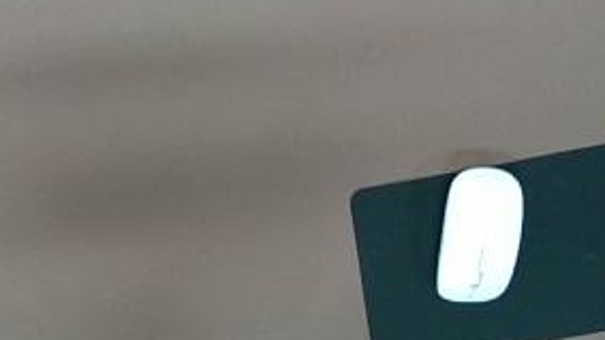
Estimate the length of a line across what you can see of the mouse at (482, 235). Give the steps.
Actual span ≈ 5.7 cm
Edge pixels: (443, 231), (518, 240)
Apparent span = √((518 - 443)² + (240 - 231)²) = 76 px
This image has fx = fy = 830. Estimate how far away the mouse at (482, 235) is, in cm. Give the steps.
Distance = focal length × actual span / apparent span = 830 × 5.7 / 76 = 62.2 cm
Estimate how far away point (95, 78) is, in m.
0.600
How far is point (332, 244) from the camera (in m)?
0.639
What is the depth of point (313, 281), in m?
0.648
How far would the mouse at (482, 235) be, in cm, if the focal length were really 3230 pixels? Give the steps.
Distance = focal length × actual span / apparent span = 3230 × 5.7 / 76 = 242.2 cm
